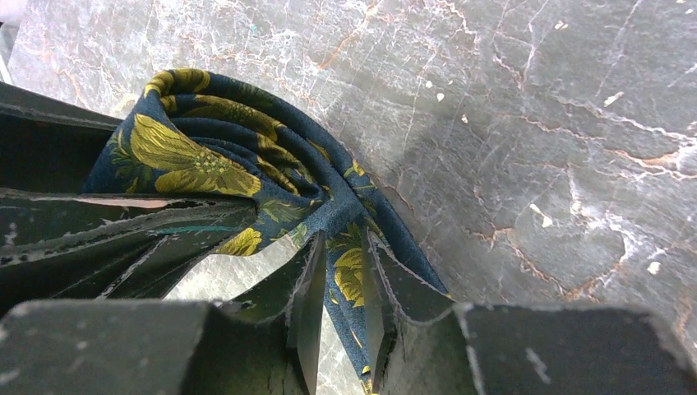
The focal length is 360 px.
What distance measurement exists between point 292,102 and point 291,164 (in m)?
0.054

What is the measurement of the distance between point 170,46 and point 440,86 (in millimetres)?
188

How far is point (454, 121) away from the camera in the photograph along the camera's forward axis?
138 mm

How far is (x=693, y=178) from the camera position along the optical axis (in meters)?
0.103

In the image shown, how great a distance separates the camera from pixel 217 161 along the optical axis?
10.3cm

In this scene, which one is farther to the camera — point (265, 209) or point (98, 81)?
point (98, 81)

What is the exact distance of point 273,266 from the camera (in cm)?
18.8

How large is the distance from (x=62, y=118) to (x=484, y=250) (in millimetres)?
143

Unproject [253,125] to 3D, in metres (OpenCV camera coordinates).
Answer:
(-0.034, -0.027, 0.129)

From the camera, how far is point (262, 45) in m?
0.190

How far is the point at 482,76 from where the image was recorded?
13.2 cm

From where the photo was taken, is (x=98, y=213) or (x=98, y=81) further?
(x=98, y=81)

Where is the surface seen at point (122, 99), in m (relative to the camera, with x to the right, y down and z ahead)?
(-0.168, -0.074, 0.264)

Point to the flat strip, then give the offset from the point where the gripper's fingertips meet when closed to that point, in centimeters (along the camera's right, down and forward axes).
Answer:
(349, 276), offset (0.3, 1.6, 0.1)

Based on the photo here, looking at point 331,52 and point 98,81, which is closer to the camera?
point 331,52

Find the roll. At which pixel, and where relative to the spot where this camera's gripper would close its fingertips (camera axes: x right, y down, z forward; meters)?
(197, 152), offset (-0.039, -0.029, -0.052)

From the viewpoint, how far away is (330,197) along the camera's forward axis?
14.9 centimetres

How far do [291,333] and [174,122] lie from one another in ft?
0.262

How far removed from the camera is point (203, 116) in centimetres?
11.7
